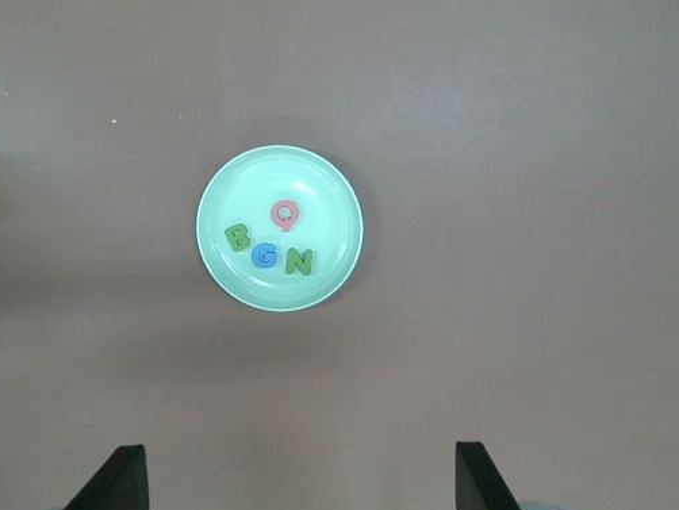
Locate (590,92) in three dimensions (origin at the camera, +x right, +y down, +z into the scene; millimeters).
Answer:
(297, -192, 620)

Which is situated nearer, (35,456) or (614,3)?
(614,3)

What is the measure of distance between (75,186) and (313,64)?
0.327m

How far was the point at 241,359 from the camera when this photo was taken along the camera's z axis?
670 mm

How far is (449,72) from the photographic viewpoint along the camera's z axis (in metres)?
0.618

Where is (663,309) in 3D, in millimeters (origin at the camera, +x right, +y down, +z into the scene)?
(408, 68, 657)

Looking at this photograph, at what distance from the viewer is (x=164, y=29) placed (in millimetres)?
613

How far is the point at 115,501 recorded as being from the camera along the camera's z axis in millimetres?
126

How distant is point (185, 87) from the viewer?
0.623m

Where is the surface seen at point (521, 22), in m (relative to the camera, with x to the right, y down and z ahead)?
(0.211, -0.270, 0.609)

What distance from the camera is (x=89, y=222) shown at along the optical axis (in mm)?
647

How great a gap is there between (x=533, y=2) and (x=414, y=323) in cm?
40.5

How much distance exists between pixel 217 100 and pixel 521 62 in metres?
0.362

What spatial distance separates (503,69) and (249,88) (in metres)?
0.301

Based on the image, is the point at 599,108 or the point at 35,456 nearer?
the point at 599,108

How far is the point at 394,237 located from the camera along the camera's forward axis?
0.647 m

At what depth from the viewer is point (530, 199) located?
639 mm

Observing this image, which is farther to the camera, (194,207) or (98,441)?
(98,441)

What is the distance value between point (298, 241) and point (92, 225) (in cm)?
25.7

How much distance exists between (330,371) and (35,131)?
469 millimetres

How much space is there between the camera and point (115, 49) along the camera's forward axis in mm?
617
